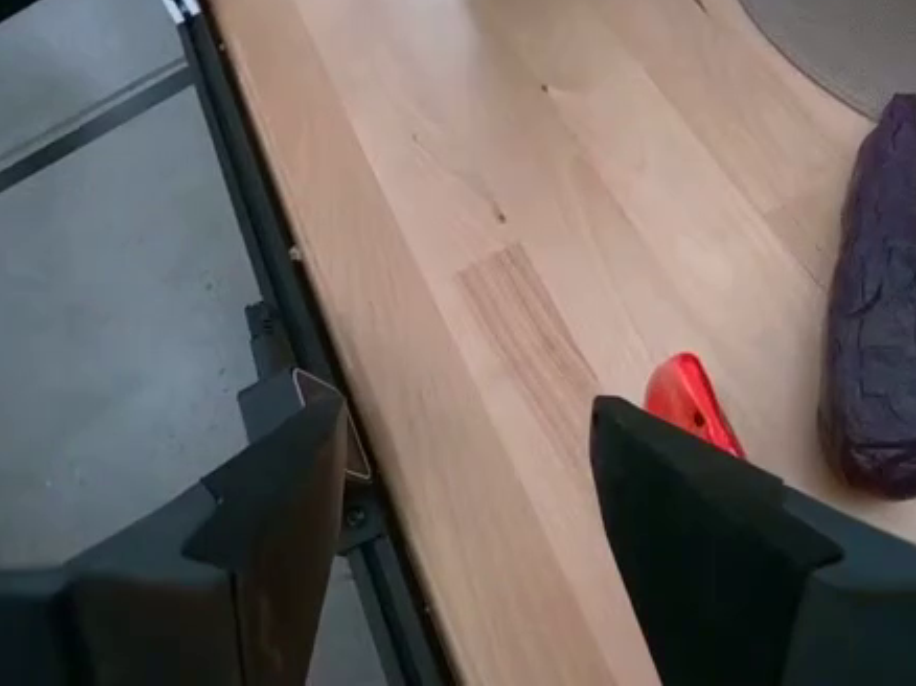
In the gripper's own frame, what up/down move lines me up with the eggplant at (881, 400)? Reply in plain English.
Move 49 mm down.
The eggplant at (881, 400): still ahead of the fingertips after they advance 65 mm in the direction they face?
Yes.
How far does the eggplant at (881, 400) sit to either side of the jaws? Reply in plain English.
Close to 142 mm to the right.
